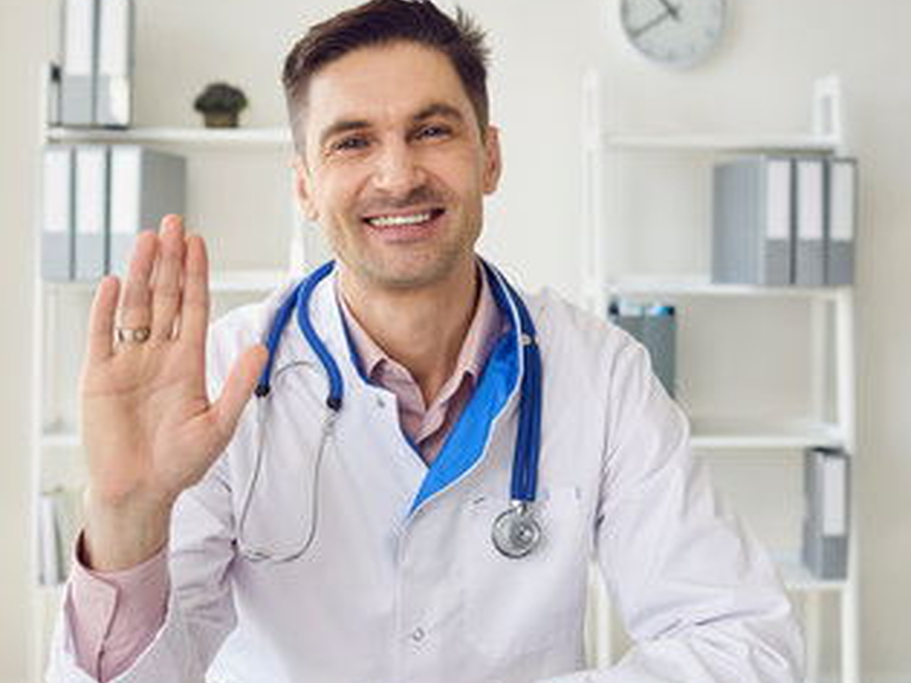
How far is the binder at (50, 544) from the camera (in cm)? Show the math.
Endpoints: (51, 490), (52, 586)
Real size ≈ 23.2 cm
Apparent size = sqrt((52 - 51)^2 + (586 - 490)^2) = 96 px
Focal length ≈ 1280 px
Distance from the camera = focal length * real size / apparent size = 1280 * 23.2 / 96 = 309.3 cm
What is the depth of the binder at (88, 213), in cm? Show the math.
Endpoints: (90, 145), (90, 283)
Real size ≈ 32.4 cm
Apparent size = 283 - 145 = 138 px
Distance from the camera = focal length * real size / apparent size = 1280 * 32.4 / 138 = 300.5 cm
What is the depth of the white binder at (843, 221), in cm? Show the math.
Endpoints: (843, 156), (840, 287)
Real size ≈ 31.8 cm
Apparent size = sqrt((843 - 840)^2 + (287 - 156)^2) = 131 px
Distance from the camera = focal length * real size / apparent size = 1280 * 31.8 / 131 = 310.7 cm
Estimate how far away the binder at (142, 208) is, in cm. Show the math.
Endpoints: (124, 145), (120, 274)
Real size ≈ 30.3 cm
Apparent size = sqrt((124 - 120)^2 + (274 - 145)^2) = 129 px
Distance from the camera = focal length * real size / apparent size = 1280 * 30.3 / 129 = 300.7 cm
